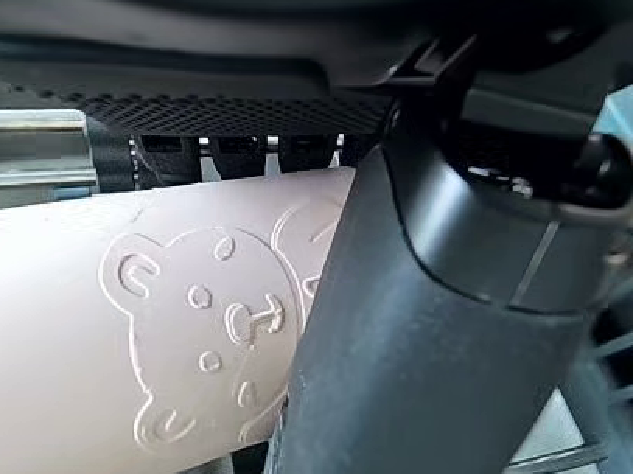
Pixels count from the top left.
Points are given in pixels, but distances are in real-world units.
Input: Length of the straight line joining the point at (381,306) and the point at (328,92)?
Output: Just about 3.4 centimetres.
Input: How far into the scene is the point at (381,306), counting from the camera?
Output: The depth is 7.5 centimetres.
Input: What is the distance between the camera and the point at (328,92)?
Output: That's 7.1 centimetres.
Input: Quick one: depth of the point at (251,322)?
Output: I'd estimate 9.6 centimetres.
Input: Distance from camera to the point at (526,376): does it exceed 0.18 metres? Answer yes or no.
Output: no
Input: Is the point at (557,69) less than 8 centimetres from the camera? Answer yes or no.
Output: yes
